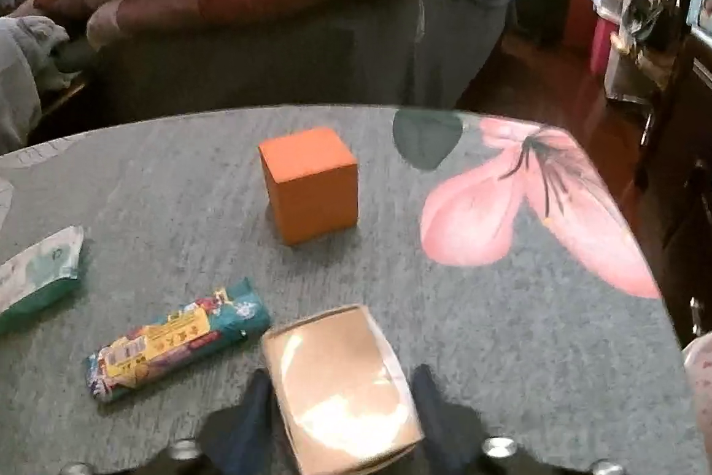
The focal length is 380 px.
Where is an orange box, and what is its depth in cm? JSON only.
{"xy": [310, 171], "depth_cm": 14.3}
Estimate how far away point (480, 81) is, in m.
1.404
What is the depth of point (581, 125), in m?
1.233
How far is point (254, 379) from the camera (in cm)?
11.3
